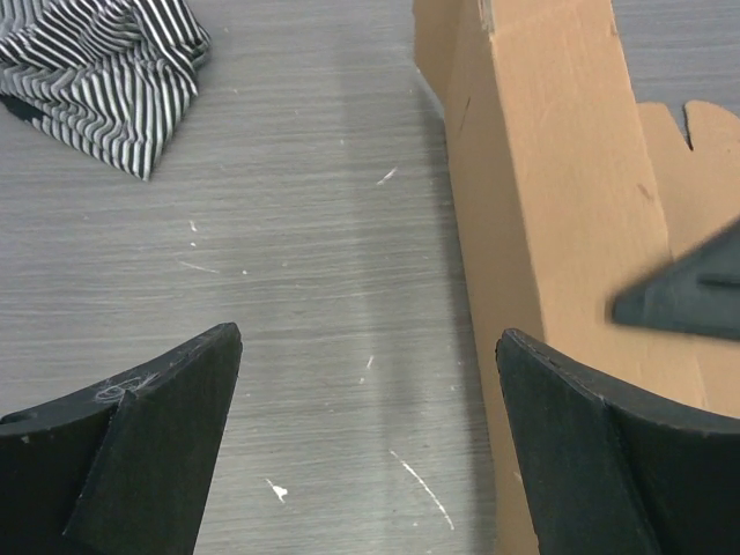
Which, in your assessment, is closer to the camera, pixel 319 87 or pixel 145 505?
pixel 145 505

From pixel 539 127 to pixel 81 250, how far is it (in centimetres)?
39.9

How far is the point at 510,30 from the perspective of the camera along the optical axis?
235mm

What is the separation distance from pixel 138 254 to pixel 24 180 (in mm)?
137

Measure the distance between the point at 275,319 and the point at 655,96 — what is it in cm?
43.6

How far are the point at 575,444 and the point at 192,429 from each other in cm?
8.8

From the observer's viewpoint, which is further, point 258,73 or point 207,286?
point 258,73

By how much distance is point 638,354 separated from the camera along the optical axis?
0.199 meters

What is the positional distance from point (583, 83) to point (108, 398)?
238 mm

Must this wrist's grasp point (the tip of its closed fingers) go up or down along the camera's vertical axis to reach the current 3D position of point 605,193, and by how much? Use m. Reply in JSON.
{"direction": "up", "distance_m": 0.057}

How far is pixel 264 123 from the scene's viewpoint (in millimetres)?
443

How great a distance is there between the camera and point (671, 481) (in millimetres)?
63

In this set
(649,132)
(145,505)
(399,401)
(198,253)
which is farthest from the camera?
(649,132)

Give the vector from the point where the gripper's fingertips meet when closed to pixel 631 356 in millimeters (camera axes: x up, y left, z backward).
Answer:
(-17, -118, -49)

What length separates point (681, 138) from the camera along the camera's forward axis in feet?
1.460

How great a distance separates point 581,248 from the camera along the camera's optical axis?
211 mm

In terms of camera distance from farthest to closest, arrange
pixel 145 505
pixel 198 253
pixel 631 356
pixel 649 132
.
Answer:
pixel 649 132 > pixel 198 253 > pixel 631 356 > pixel 145 505

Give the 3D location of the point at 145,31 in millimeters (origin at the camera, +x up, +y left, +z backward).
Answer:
(214, 195, -387)

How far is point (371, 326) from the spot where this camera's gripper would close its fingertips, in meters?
0.252

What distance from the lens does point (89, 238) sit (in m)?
0.414

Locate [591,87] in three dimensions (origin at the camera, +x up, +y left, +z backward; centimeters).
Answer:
(9.4, -10.8, -22.0)

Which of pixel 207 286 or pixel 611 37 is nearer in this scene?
pixel 611 37

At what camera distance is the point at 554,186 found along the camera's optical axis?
0.218 meters

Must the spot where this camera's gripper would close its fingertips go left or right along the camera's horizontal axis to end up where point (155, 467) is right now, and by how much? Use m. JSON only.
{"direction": "left", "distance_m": 0.042}

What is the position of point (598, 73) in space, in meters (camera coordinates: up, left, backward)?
(0.101, -0.112, -0.220)

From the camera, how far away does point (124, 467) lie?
0.265ft

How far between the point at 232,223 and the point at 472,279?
222 millimetres
